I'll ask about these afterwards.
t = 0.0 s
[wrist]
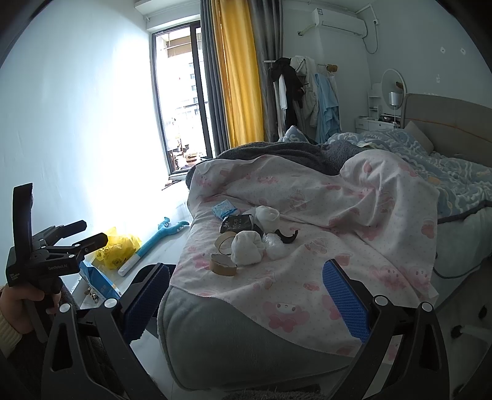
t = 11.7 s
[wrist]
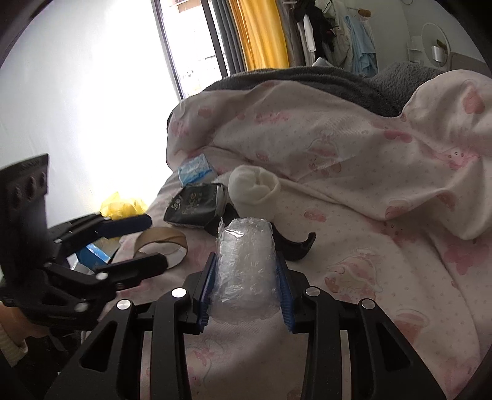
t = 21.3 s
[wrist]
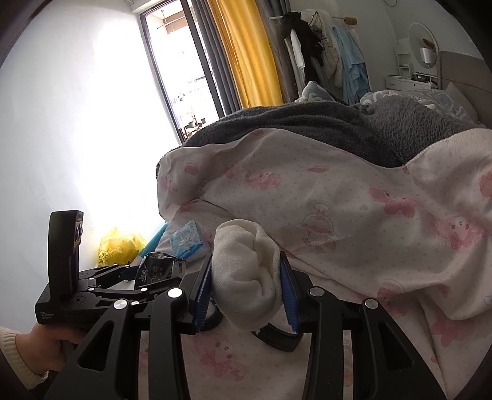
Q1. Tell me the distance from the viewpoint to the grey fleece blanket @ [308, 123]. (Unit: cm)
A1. 30.1 cm

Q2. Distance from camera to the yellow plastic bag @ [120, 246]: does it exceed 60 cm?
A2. yes

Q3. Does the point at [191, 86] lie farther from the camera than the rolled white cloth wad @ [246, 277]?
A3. yes

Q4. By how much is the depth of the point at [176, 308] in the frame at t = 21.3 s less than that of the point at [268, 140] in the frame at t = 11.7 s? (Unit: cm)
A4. 20.9 cm

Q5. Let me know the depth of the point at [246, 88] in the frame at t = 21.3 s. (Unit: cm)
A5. 162.2 cm

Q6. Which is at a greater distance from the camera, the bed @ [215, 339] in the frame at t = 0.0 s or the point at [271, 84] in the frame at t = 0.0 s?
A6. the point at [271, 84] in the frame at t = 0.0 s

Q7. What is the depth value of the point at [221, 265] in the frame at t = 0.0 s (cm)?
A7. 31.1 cm

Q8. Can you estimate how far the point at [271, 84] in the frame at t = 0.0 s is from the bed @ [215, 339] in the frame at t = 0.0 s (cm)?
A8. 219.2 cm

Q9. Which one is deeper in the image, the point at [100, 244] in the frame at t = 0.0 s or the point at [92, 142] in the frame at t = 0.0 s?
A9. the point at [92, 142] in the frame at t = 0.0 s

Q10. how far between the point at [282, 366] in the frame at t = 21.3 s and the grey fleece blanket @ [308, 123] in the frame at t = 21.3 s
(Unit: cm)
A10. 35.4 cm

